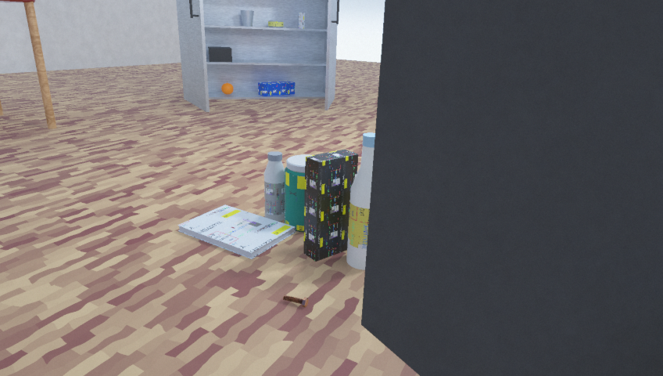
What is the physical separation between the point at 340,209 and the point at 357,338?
24.8cm

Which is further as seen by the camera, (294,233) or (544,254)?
(294,233)

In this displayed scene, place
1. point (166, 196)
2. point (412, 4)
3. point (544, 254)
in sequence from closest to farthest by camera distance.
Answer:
1. point (544, 254)
2. point (412, 4)
3. point (166, 196)

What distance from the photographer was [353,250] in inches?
29.36

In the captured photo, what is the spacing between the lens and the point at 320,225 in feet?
2.46

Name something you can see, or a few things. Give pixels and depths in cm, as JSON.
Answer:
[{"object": "book", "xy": [237, 230], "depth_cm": 84.4}, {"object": "bolt", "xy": [296, 300], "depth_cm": 64.5}, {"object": "bottle", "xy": [274, 187], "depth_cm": 89.4}, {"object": "box", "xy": [327, 202], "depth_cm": 74.5}]

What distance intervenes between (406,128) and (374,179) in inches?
2.27

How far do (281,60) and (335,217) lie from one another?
78.14 inches

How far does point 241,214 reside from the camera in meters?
0.92

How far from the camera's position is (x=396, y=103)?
0.32 metres

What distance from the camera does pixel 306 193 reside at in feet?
2.46

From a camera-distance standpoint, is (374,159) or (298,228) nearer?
(374,159)

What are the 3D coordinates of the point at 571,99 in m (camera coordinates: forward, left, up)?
(0.218, -0.121, 0.045)

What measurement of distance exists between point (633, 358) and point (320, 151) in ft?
4.15

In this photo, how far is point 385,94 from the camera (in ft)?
1.08

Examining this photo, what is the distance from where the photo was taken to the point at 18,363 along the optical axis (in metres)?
0.52

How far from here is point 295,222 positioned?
0.87m

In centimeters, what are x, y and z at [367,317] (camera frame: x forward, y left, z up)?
(39.9, -3.4, -11.9)
